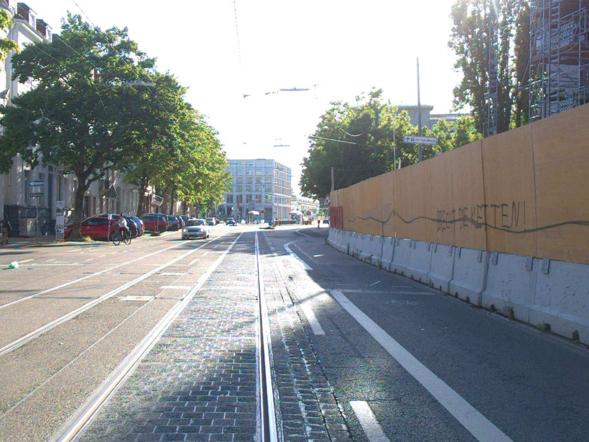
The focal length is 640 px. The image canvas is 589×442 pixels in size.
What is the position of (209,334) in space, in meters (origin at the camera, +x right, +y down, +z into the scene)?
(-1.10, 1.39, 8.24)

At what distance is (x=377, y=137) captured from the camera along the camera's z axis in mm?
51579

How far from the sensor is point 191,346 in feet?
24.4

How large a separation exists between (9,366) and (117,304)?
15.0 feet

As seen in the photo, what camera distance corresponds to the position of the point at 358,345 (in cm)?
772

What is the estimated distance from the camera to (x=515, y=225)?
1111cm

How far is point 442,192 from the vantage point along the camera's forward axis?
15.2 meters

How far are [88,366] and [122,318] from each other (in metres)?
3.19

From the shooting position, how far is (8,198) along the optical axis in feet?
129

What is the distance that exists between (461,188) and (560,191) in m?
4.31

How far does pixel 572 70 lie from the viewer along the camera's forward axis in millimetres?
33039

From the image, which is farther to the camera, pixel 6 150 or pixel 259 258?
pixel 6 150

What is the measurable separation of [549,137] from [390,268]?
11.0 metres

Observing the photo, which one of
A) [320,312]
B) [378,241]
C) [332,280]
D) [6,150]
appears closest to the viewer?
[320,312]

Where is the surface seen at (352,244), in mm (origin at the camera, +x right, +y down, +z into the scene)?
(2634, 1003, 29347)

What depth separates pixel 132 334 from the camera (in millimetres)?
8111

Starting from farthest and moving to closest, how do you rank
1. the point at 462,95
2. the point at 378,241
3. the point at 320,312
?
the point at 462,95, the point at 378,241, the point at 320,312

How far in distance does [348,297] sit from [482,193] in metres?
3.16

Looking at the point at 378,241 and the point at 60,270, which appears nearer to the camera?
the point at 60,270

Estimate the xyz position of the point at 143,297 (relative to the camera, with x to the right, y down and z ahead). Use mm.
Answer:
(-2826, 1366, 11899)

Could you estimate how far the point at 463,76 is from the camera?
51.2 meters

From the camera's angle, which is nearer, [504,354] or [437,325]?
[504,354]

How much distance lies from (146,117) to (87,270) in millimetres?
19015
